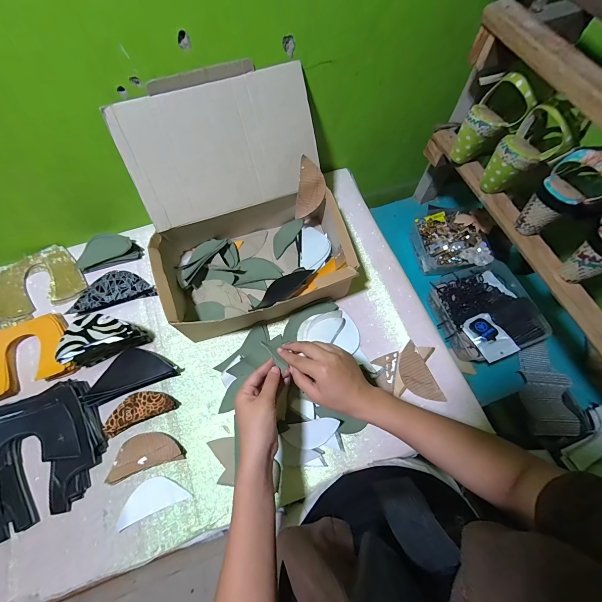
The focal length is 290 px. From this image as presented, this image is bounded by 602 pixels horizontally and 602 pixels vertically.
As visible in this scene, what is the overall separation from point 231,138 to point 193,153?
2.72 inches

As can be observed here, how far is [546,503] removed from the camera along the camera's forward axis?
25.3 cm

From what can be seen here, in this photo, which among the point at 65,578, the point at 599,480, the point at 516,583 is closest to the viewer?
the point at 516,583

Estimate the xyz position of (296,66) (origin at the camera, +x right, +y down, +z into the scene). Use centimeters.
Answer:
(-0.8, -36.8, 45.4)

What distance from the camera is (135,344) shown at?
1.752ft

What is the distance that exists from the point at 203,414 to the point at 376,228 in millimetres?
497

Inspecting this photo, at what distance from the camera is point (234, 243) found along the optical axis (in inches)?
24.09

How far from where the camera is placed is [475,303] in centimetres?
64.3

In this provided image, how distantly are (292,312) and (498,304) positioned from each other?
455 mm

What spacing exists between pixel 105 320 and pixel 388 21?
2.234ft

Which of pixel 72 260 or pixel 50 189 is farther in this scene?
pixel 72 260

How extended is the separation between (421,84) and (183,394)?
2.484 feet

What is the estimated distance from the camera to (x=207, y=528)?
1.439 feet

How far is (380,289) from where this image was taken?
57.8 centimetres

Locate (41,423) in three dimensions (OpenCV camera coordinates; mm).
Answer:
(-426, 202, 474)

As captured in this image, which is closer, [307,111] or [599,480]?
[599,480]

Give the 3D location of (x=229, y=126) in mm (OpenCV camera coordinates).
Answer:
(-118, -289, 478)

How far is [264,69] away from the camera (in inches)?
17.66

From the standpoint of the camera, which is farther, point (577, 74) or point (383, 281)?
point (383, 281)

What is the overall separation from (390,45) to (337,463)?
0.726 meters

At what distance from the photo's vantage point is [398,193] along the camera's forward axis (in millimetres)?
826

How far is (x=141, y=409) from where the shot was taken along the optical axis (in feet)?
1.600

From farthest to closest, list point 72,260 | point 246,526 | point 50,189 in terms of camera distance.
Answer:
point 72,260, point 50,189, point 246,526
